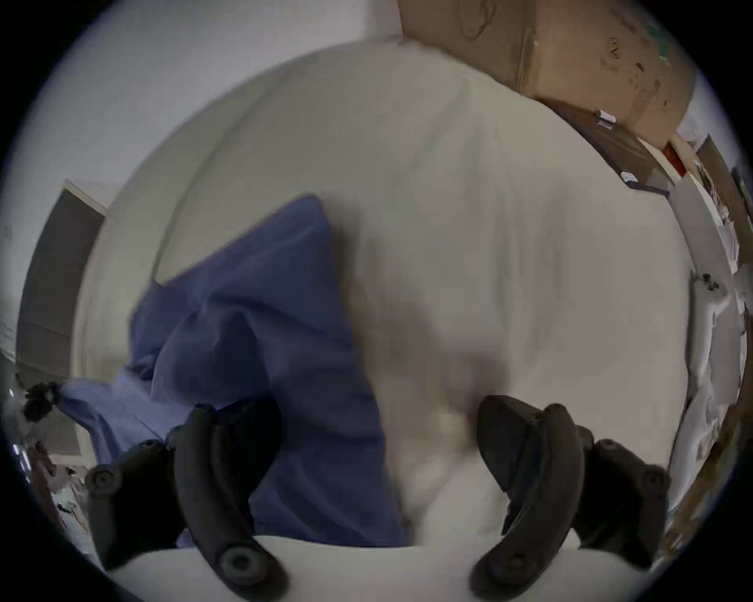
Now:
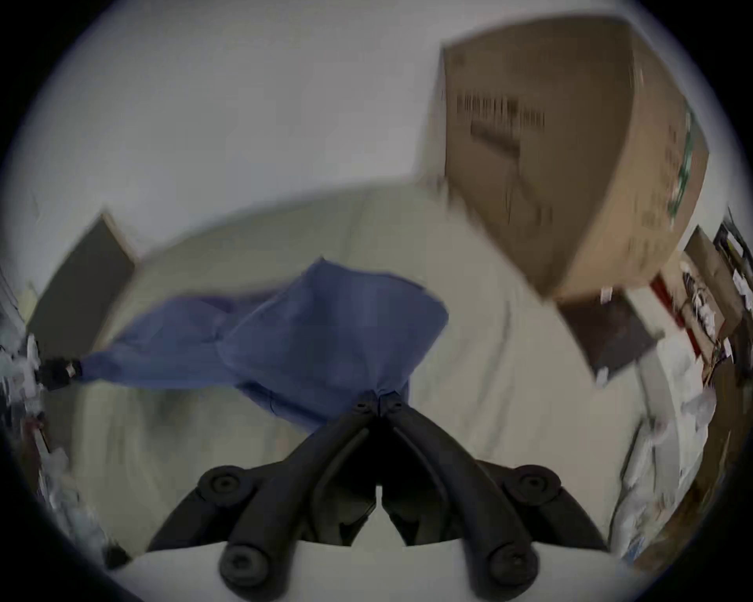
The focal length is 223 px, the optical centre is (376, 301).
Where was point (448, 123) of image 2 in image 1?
out of view
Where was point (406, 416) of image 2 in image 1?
on the gripper
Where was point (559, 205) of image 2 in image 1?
out of view
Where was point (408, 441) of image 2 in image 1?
on the gripper
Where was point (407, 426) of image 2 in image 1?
on the gripper
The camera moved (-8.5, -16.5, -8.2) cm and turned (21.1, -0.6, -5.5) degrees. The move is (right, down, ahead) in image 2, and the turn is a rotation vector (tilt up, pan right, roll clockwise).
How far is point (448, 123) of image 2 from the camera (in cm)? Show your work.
Same point in image 1: out of view, so can't triangulate
Depth by eye ≈ 51.9 cm
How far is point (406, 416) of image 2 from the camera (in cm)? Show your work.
Same point in image 1: it moves with the camera, so can't triangulate
Depth by eye ≈ 8.0 cm
